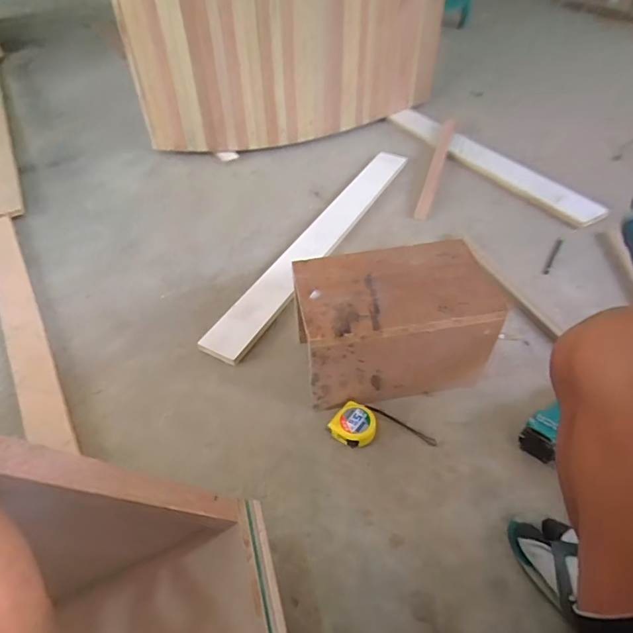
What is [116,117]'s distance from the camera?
161.7 centimetres

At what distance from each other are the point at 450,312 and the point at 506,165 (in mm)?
817

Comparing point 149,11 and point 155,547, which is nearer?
point 155,547

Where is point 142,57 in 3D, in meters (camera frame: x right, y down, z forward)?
(-0.532, -0.788, 1.388)

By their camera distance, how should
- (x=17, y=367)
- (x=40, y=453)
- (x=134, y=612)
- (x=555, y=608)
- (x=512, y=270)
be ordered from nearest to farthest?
(x=40, y=453) → (x=134, y=612) → (x=555, y=608) → (x=17, y=367) → (x=512, y=270)

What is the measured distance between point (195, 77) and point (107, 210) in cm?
50.8

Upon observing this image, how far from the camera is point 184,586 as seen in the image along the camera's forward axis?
0.491m

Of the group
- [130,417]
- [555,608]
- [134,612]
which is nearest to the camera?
[134,612]

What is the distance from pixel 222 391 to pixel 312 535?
29.9 centimetres

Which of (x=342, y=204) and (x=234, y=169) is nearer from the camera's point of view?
(x=342, y=204)

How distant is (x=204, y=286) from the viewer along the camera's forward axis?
1068 mm

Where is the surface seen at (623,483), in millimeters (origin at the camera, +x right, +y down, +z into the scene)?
(230, 125, 342)

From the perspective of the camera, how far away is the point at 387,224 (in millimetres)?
1138

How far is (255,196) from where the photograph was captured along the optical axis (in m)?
1.378

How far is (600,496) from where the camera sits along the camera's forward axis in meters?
0.352

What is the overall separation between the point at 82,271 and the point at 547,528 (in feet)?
3.531

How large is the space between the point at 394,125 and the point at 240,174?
1.911 feet

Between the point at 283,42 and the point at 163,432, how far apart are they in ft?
4.442

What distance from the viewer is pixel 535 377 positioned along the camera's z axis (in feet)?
2.691

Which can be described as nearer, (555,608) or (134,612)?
(134,612)

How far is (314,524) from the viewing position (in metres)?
0.662

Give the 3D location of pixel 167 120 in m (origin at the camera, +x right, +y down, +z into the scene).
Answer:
(-0.485, -0.635, 1.478)

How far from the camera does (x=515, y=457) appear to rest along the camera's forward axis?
2.317 ft
